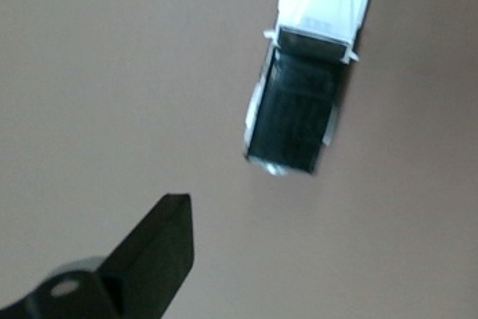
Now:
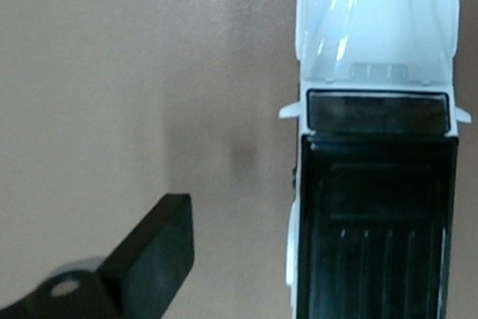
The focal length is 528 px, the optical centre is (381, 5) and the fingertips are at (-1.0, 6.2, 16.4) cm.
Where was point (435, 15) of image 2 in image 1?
[351, 3]
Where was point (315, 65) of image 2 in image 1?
[287, 16]
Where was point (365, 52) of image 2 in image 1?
[313, 14]
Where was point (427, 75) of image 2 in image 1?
[340, 32]
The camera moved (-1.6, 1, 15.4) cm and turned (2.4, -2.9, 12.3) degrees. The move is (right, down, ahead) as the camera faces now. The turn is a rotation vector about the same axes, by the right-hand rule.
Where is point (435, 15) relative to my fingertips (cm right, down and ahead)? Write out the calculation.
Match in image 1: (351, 3)
Lens distortion: small
Corrected for the turn = (351, 3) rotated by (-2.4, 2.9, -12.3) degrees = (380, 29)
Parallax in x = 380 − 435 = -55 px
Pixels from centre = 380 − 381 = -1 px
Depth = (focal length × move right − pixels from centre × move ahead) / parallax = (528 × (-1.6) − (-1) × 15.4) / (-55) = (-844.8 − (-15.4)) / (-55) = -829.4 / (-55) = 15.1 cm
Right of the camera = (x − centre x) × depth / focal length = (435 − 381) × 15.1 / 528 = 1.5 cm
Down from the camera = (y − centre y) × depth / focal length = (15 − 5) × 15.1 / 528 = 0.3 cm
Offset = (right, down, depth) − fingertips = (1.5, 0.3, 15.1) − (-1.0, 6.2, 16.4) = (2.5, -5.9, -1.3) cm
Would the fingertips close on that exact spot? no
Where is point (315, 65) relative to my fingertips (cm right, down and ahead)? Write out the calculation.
Match in image 1: (287, 16)
Lens distortion: small, but the parallax is too slight for a reliable depth
Depth by eye ≈ 14.7 cm
Right of the camera = (x − centre x) × depth / focal length = (315 − 381) × 14.7 / 528 = -1.8 cm
Down from the camera = (y − centre y) × depth / focal length = (65 − 5) × 14.7 / 528 = 1.7 cm
Offset = (right, down, depth) − fingertips = (-1.8, 1.7, 14.7) − (-1.0, 6.2, 16.4) = (-0.8, -4.5, -1.7) cm
Would the fingertips close on that exact spot? no
